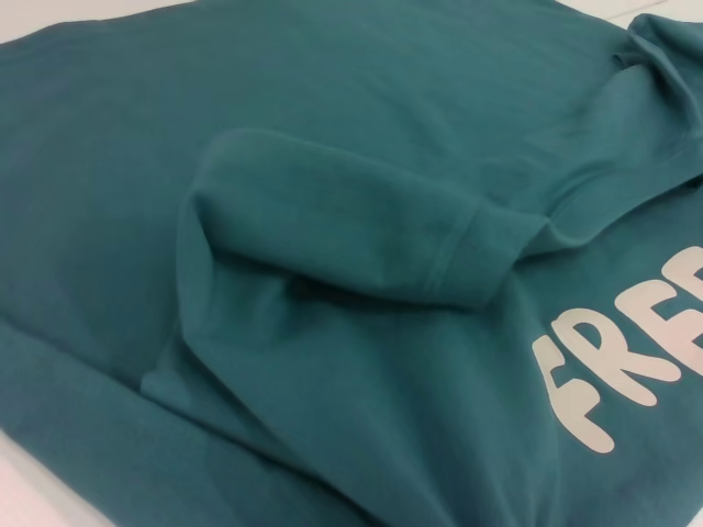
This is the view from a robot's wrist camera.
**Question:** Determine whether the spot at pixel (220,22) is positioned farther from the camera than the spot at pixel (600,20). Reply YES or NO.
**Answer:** NO

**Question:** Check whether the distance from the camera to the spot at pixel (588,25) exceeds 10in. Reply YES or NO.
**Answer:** YES

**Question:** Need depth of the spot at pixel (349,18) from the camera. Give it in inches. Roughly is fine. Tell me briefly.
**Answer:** Measured from the camera, the spot at pixel (349,18) is 19in away.

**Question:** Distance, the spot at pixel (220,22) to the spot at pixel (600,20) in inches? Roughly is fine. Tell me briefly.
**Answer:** The 3D distance between the spot at pixel (220,22) and the spot at pixel (600,20) comes to 12in.

